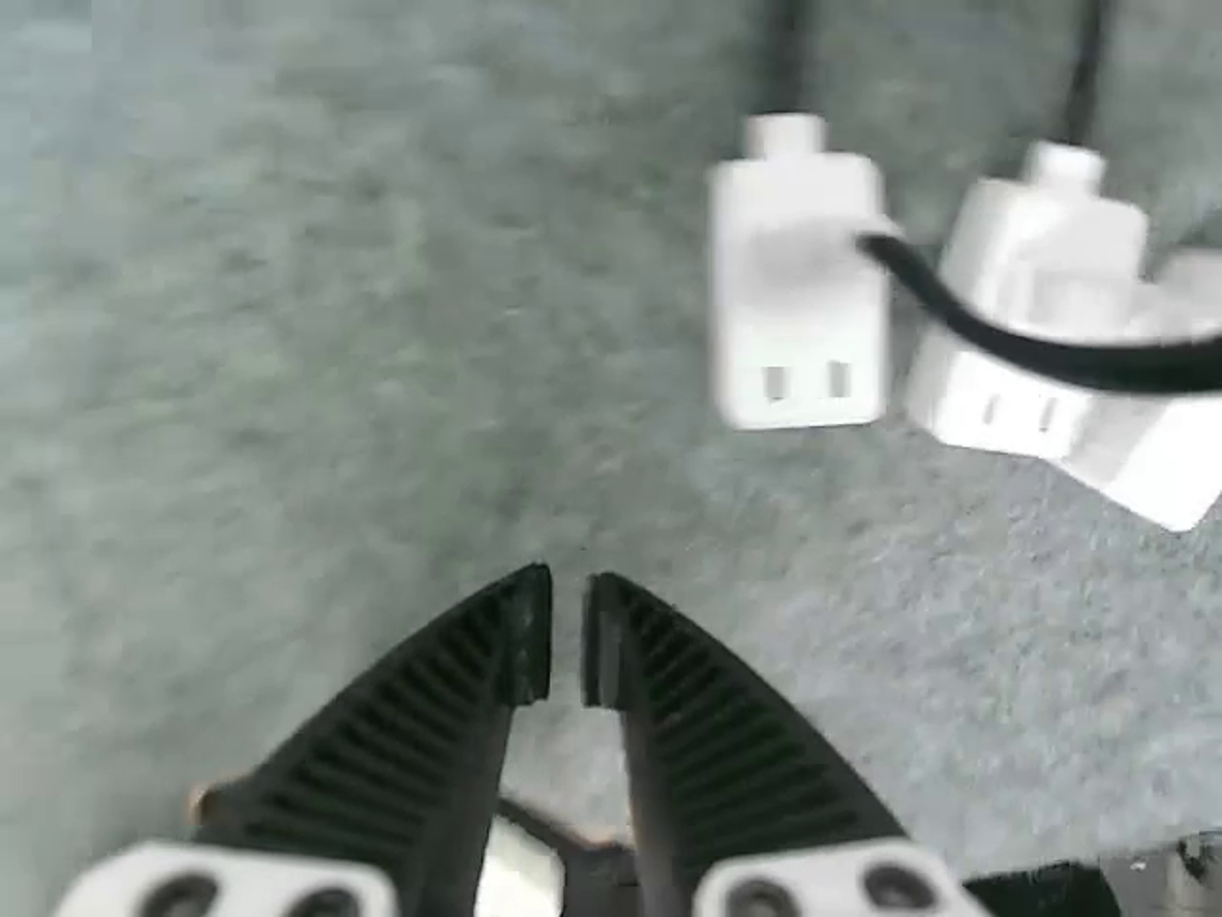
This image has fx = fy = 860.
max dimension of the white plug at pixel (x=799, y=300):
5.7 cm.
the white plug at pixel (x=799, y=300) grasp width:
3.1 cm.
camera depth of the white plug at pixel (x=799, y=300):
15.8 cm.
